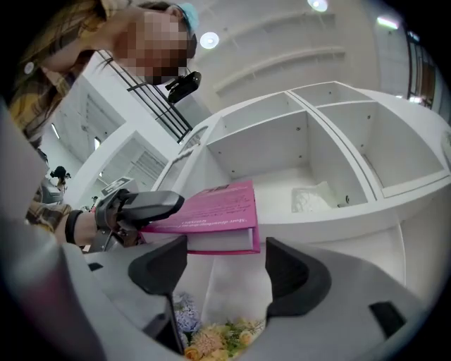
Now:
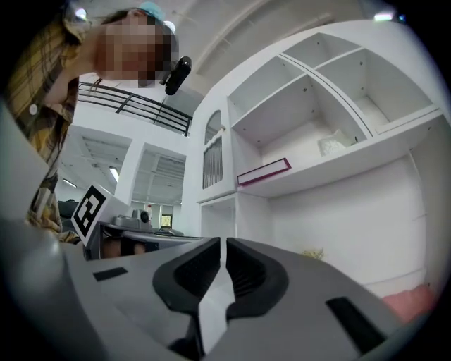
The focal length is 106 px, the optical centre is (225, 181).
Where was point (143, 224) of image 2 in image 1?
moved
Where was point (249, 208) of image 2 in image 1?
hidden
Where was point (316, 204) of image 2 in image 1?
hidden
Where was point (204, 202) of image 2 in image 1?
hidden
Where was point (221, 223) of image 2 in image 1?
hidden
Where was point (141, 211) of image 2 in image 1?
moved
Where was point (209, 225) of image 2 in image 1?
hidden
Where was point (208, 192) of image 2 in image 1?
hidden
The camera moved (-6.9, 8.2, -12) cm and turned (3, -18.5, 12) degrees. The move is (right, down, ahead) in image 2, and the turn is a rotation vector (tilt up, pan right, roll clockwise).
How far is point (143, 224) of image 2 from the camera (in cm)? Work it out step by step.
In image 1: it moved, so can't triangulate
Estimated depth ≈ 13.7 cm
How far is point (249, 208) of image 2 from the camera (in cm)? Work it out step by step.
In image 1: hidden, so can't triangulate
Estimated depth ≈ 39.0 cm
